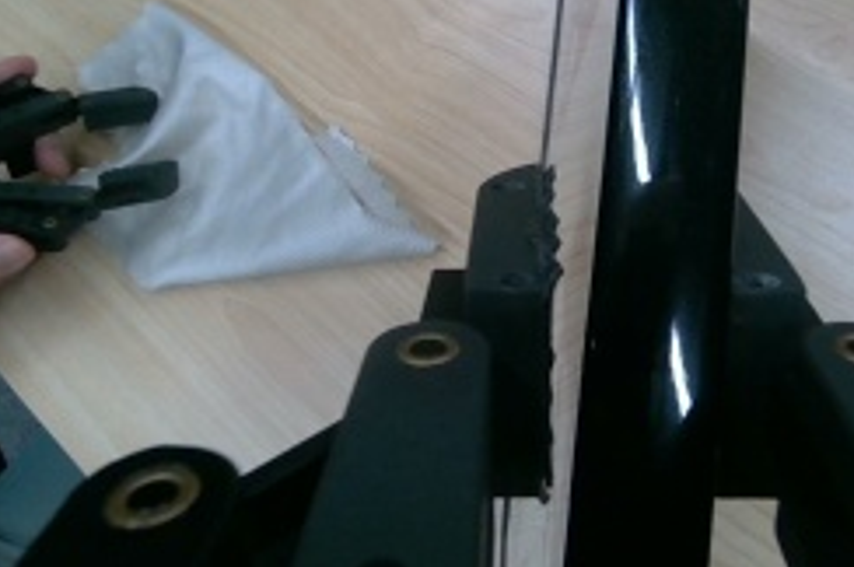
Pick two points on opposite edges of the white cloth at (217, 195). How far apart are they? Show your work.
True size: about 13.5 cm
Edge pixels: (132, 276), (300, 117)
Size in pixels = sqrt((300 - 132)^2 + (276 - 117)^2) = 231 px
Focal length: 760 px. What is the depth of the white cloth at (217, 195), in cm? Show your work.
Distance = focal length * true size / size in pixels = 760 * 13.5 / 231 = 44.4 cm
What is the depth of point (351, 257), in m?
0.40
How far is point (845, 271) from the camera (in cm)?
33.3
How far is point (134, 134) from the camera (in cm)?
44.8
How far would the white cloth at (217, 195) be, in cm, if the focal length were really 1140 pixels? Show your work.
Distance = focal length * true size / size in pixels = 1140 * 13.5 / 231 = 66.6 cm
